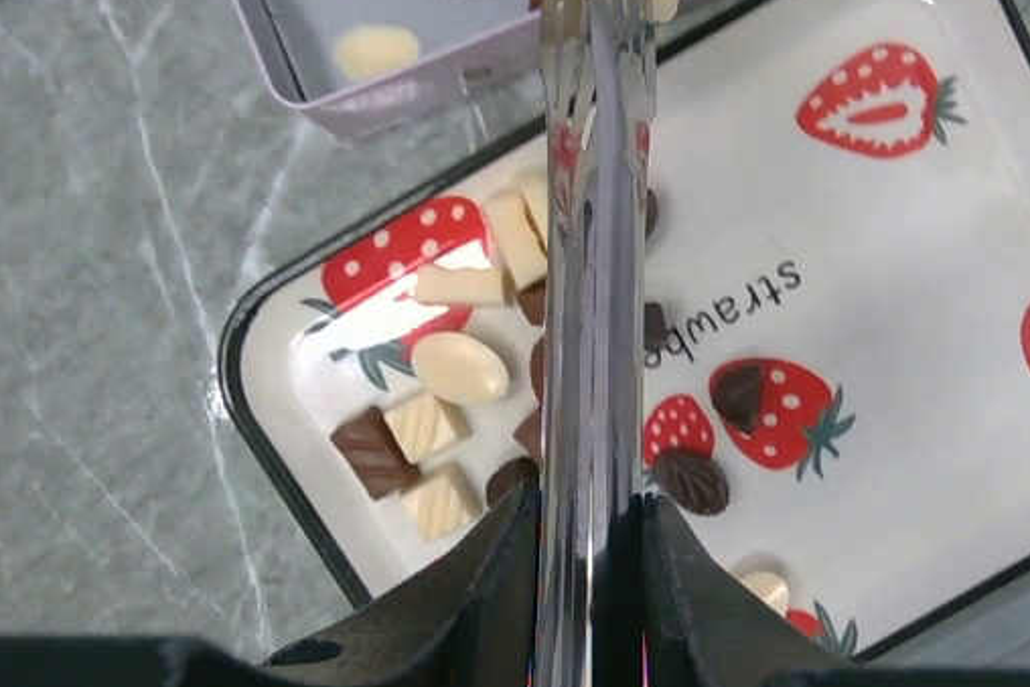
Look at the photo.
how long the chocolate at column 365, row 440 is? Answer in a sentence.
The span of the chocolate at column 365, row 440 along its longest direction is 3.4 centimeters.
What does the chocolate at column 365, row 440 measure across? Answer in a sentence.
The chocolate at column 365, row 440 has a width of 2.2 centimeters.
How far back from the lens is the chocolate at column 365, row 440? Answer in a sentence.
The depth at the chocolate at column 365, row 440 is 32.1 centimeters.
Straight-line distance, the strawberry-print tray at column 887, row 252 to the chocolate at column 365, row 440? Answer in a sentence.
The straight-line distance between the strawberry-print tray at column 887, row 252 and the chocolate at column 365, row 440 is 23.1 centimeters.
